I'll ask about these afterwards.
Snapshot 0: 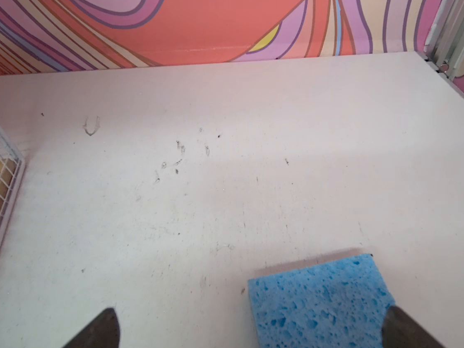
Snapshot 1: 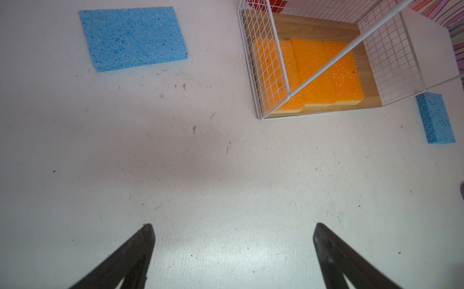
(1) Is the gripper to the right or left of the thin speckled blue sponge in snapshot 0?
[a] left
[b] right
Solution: a
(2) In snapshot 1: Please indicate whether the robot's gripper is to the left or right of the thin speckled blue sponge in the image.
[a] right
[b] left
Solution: a
